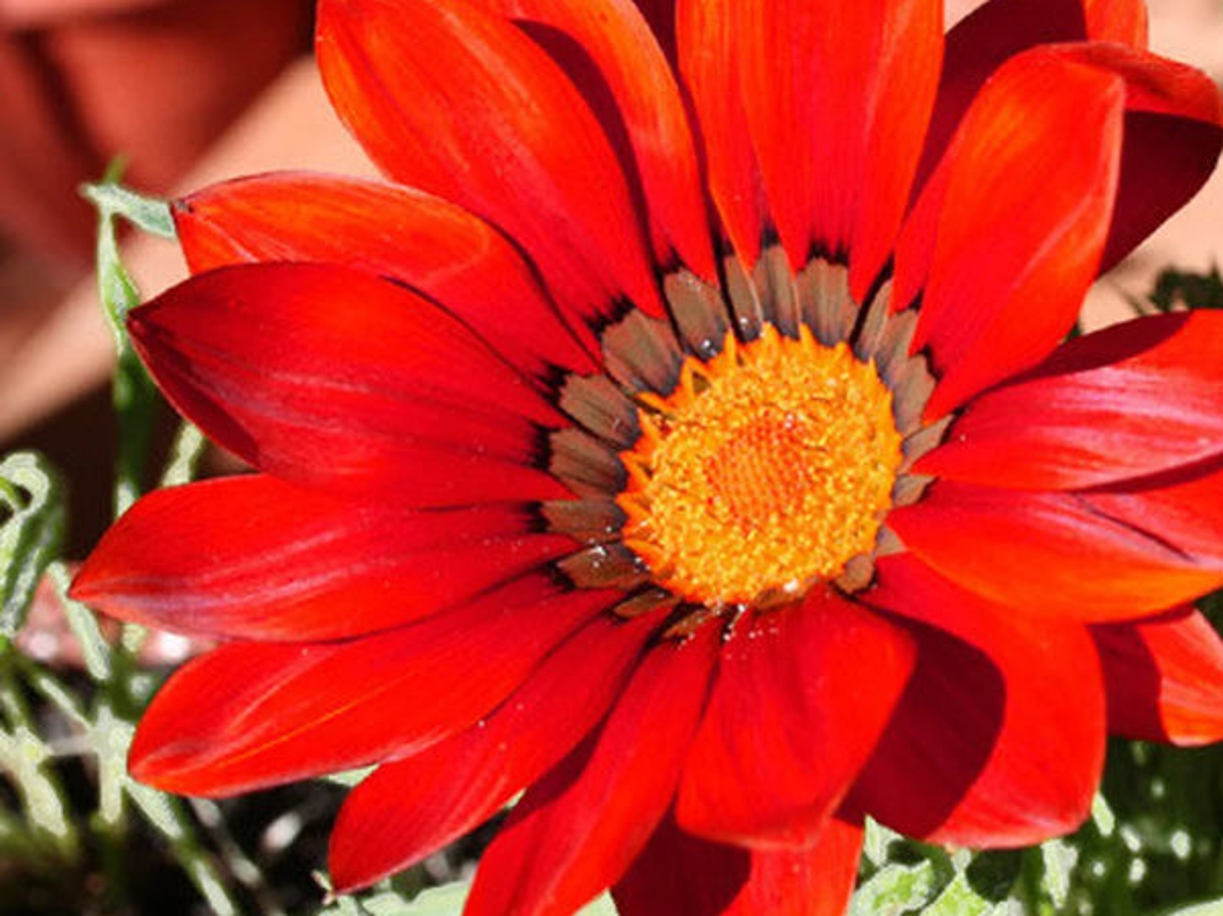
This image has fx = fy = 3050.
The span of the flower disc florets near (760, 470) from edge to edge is 0.017 metres.
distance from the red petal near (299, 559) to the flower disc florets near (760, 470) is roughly 0.040 metres
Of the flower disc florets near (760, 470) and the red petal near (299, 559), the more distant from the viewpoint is the flower disc florets.
